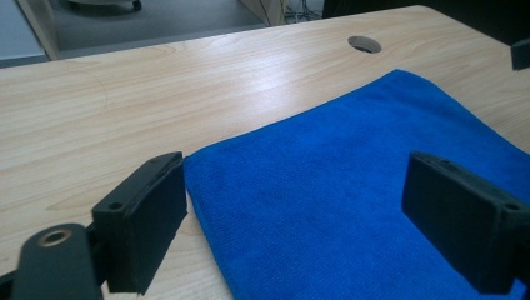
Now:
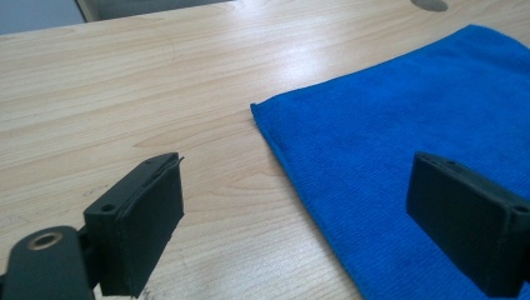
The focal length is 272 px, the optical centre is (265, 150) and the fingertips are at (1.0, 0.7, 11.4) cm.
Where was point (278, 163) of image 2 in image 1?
[198, 221]
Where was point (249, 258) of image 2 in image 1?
out of view
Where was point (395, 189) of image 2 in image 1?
[314, 243]
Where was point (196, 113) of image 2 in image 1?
[121, 168]
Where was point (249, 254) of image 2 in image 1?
out of view
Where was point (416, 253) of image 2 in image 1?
out of view
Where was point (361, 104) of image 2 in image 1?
[289, 153]
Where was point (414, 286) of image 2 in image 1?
out of view
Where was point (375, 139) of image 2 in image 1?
[299, 190]
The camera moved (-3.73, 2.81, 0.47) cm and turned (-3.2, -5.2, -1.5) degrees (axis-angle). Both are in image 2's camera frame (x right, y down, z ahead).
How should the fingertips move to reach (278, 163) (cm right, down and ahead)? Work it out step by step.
Match in image 1: (198, 221)
Lens distortion: small
Corrected for the turn = (198, 221) rotated by (3.2, 5.2, 1.5) degrees = (223, 202)
Shift in x = 223 - 278 = -55 px
Pixels from centre = 223 - 265 = -42 px
Depth = (focal length × move right - pixels from centre × move ahead) / shift = (272 × (-3.73) - (-42) × 0.47) / (-55) = (-1014.56 - (-19.74)) / (-55) = -994.82 / (-55) = 18.1 cm
Right of the camera = (x - centre x) × depth / focal length = (278 - 265) × 18.1 / 272 = 0.9 cm
Down from the camera = (y - centre y) × depth / focal length = (163 - 150) × 18.1 / 272 = 0.9 cm
From the fingertips = (right, down, depth) - fingertips = (0.9, 0.9, 18.1) - (1.0, 0.7, 11.4) = (-0.1, 0.2, 6.7) cm
Between the fingers? no
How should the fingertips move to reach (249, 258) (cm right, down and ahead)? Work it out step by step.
Match in image 1: out of view, so can't triangulate
Depth ≈ 14.7 cm
Right of the camera = (x - centre x) × depth / focal length = (249 - 265) × 14.7 / 272 = -0.9 cm
Down from the camera = (y - centre y) × depth / focal length = (258 - 150) × 14.7 / 272 = 5.8 cm
From the fingertips = (right, down, depth) - fingertips = (-0.9, 5.8, 14.7) - (1.0, 0.7, 11.4) = (-1.9, 5.1, 3.3) cm
Between the fingers? no
